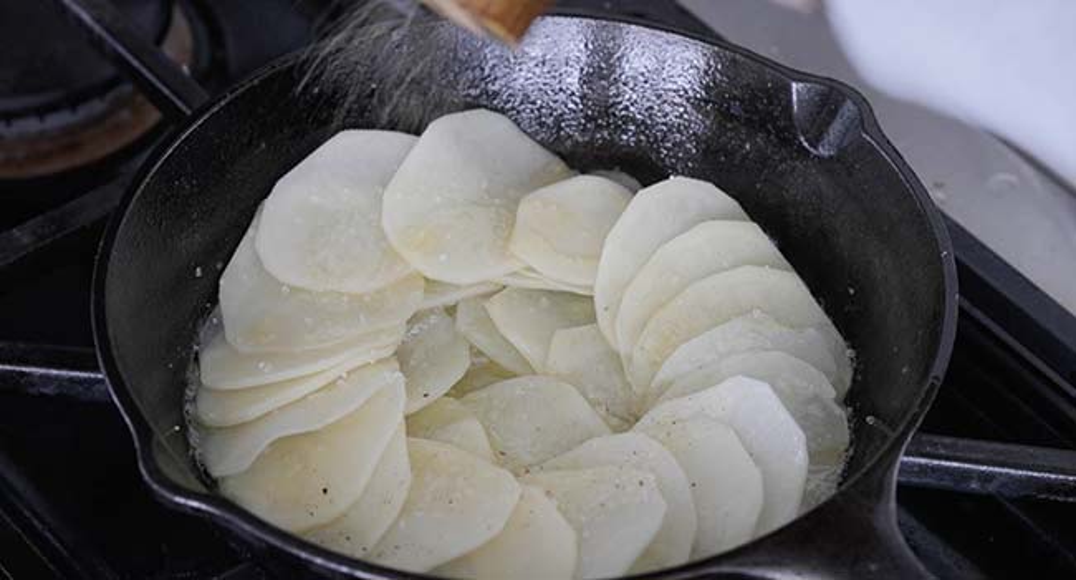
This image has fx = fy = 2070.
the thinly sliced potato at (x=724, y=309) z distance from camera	62.3 cm
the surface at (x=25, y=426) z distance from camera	64.8 cm
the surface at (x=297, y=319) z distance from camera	61.8 cm
